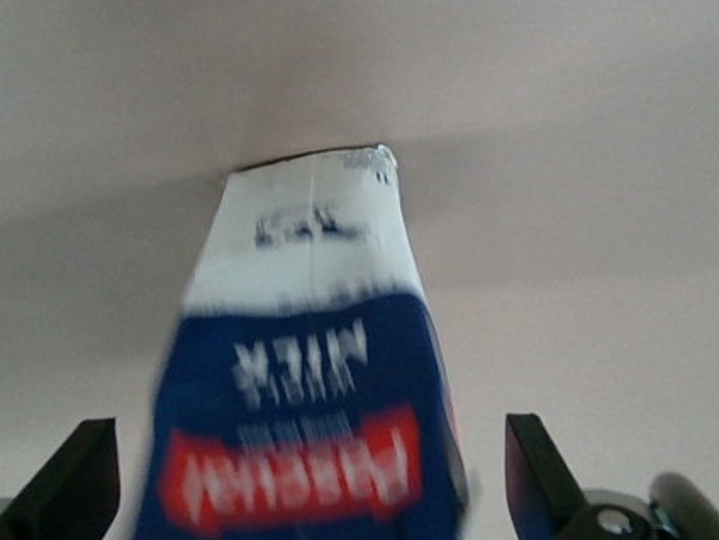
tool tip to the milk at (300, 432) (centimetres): 1.7
